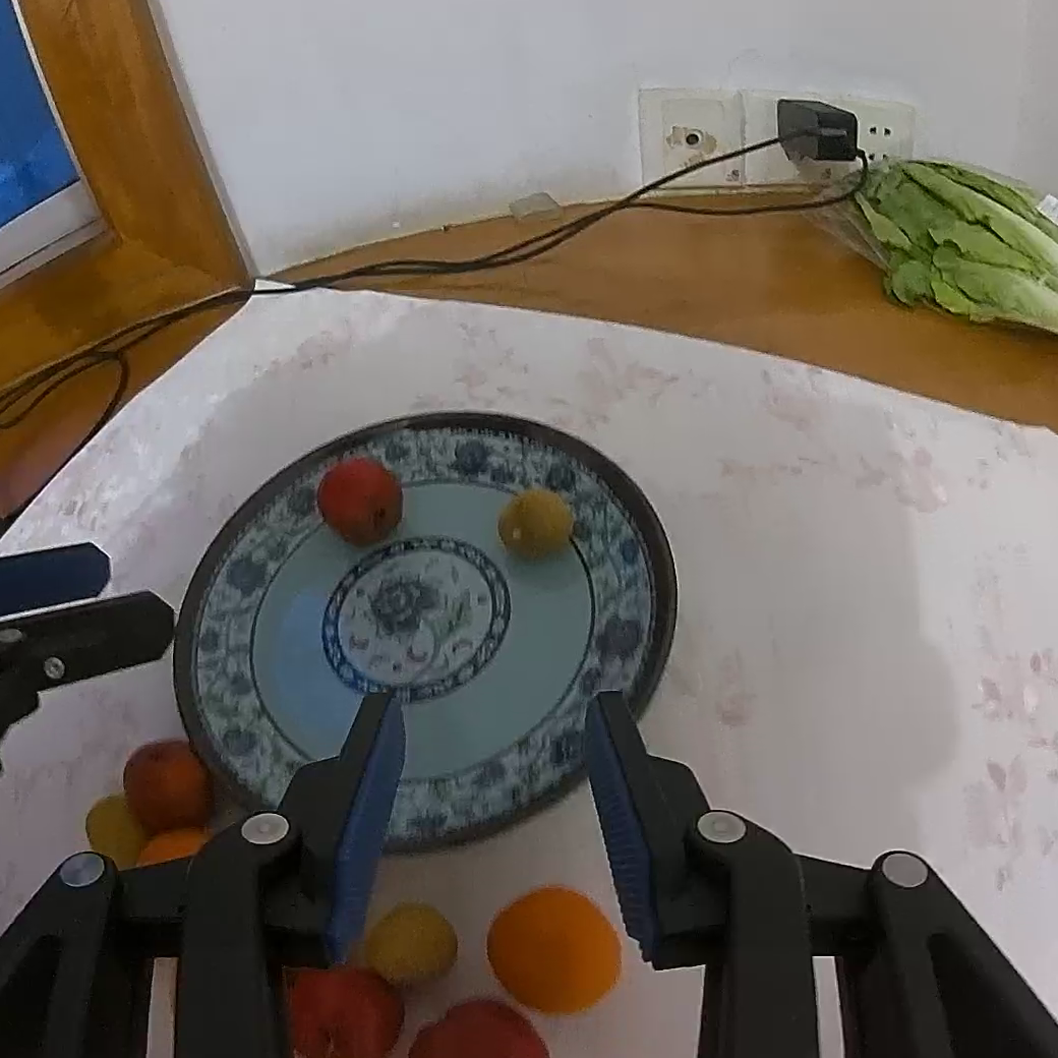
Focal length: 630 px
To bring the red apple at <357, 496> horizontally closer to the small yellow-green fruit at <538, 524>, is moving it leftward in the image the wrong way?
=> yes
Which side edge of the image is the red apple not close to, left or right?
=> right
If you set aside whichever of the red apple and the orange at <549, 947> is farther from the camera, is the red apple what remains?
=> no
